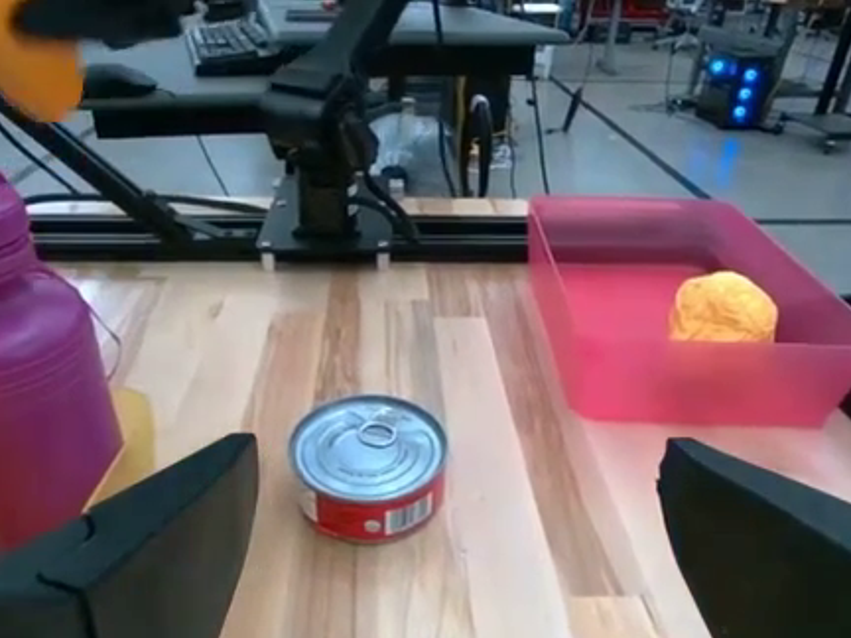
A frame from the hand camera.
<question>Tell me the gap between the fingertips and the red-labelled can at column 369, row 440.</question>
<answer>About 24.4 centimetres</answer>
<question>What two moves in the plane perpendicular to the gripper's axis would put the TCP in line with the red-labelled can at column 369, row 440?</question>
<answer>2.7 centimetres left / 11.2 centimetres down</answer>
